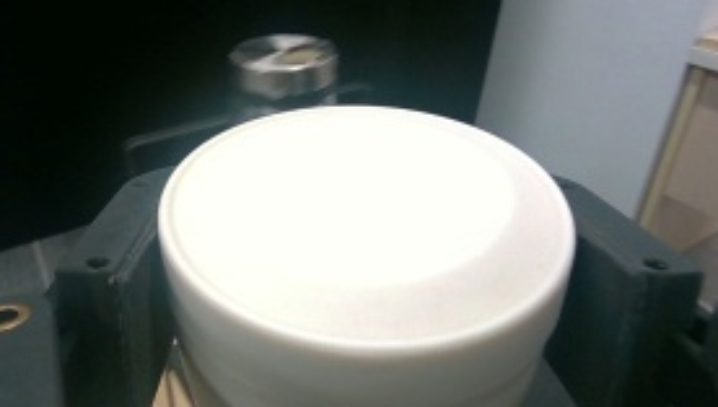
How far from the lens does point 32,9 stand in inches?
40.34

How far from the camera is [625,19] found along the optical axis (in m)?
1.488

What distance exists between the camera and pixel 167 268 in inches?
2.80

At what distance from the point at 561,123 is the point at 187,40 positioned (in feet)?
3.649

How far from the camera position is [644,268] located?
0.076 m

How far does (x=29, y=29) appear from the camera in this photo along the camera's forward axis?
1037mm

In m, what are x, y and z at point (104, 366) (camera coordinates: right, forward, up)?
(-0.034, 0.073, -0.022)

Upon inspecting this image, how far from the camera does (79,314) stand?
0.230 feet

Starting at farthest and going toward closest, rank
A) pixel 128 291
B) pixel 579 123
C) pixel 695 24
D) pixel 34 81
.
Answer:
pixel 579 123 → pixel 695 24 → pixel 34 81 → pixel 128 291

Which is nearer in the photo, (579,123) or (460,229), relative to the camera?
(460,229)

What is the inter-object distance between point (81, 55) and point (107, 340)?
1230mm

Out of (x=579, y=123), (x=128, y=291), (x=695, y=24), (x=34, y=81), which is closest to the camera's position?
(x=128, y=291)

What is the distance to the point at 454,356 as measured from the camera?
0.213 ft

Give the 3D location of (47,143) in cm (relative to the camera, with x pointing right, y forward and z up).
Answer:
(-67.2, 114.7, 12.8)

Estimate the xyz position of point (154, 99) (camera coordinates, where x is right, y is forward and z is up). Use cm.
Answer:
(-47.9, 126.3, 24.2)

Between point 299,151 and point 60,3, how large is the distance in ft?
3.927

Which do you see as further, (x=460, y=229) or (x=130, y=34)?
(x=130, y=34)

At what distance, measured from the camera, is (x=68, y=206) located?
1235mm

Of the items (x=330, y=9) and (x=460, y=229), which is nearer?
(x=460, y=229)

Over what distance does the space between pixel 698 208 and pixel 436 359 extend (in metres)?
1.722

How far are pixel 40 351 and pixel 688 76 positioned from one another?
5.426 ft

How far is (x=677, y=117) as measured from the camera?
59.41 inches

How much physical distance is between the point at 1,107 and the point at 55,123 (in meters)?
0.111
